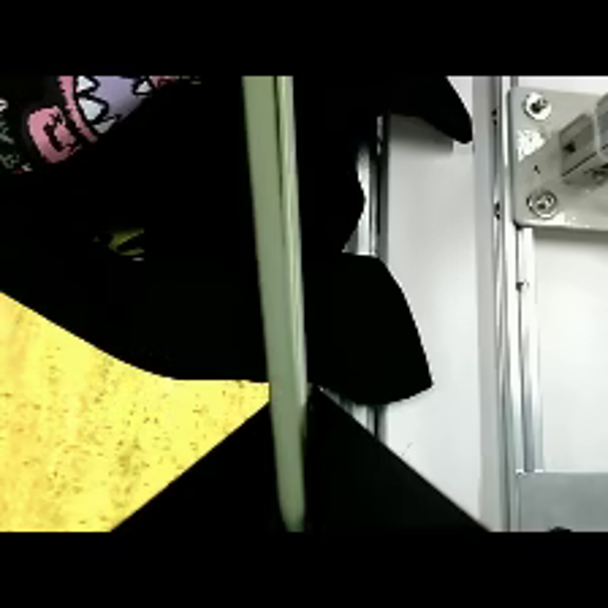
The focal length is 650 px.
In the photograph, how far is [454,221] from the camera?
430 millimetres

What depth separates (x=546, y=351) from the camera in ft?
1.381

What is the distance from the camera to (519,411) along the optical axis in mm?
410

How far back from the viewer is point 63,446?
1.382ft

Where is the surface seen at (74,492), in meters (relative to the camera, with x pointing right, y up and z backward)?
(-0.133, -0.114, -0.414)

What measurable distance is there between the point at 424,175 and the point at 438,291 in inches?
3.14

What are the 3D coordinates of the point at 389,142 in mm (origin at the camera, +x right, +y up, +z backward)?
(70, 115, -437)

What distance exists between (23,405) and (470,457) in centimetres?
28.7

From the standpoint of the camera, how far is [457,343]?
1.366ft

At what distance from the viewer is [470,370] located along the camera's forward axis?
16.33 inches

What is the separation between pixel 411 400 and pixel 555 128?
0.207 m

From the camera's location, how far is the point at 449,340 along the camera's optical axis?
41.6 centimetres

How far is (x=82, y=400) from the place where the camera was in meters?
0.429

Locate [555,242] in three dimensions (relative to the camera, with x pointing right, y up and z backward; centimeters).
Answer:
(18.0, 4.7, -43.3)

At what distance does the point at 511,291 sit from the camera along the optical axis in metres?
0.419

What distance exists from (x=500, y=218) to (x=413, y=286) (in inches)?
2.98

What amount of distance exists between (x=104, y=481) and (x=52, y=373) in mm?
78

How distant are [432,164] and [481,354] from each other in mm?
131
